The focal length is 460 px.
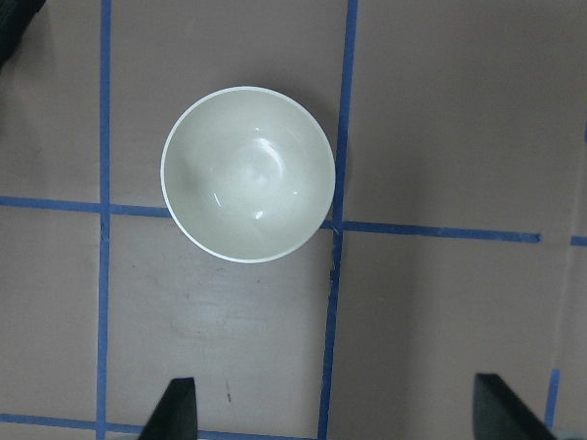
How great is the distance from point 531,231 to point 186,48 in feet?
1.294

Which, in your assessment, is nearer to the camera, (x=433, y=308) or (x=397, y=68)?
(x=397, y=68)

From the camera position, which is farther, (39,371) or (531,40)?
(39,371)

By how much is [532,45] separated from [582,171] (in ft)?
0.441

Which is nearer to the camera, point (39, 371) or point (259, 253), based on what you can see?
point (259, 253)

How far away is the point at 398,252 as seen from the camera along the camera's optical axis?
18.69 inches

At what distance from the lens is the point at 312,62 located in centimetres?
44.8

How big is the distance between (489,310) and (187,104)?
1.247ft

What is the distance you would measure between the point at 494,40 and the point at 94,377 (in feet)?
1.791

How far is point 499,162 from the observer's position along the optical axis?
0.454 m

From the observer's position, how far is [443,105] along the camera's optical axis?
0.448 metres

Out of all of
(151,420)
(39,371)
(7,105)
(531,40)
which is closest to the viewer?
(151,420)

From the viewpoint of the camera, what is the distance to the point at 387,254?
0.476 meters

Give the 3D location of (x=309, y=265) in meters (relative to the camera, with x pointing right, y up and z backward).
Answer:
(0.017, -0.048, -0.482)

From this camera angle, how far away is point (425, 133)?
453 mm

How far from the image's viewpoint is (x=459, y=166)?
45.7 cm

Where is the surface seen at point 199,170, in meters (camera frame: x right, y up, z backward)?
(-0.095, 0.051, -0.465)

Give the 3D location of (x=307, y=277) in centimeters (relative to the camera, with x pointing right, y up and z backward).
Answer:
(1.5, -6.1, -48.4)

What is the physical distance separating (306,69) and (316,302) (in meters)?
0.240

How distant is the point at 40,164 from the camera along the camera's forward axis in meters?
0.473

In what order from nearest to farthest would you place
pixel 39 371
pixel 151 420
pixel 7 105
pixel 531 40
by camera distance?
pixel 151 420 < pixel 531 40 < pixel 7 105 < pixel 39 371

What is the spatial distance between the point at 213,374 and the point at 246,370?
0.037m

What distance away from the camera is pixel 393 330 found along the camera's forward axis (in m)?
0.488
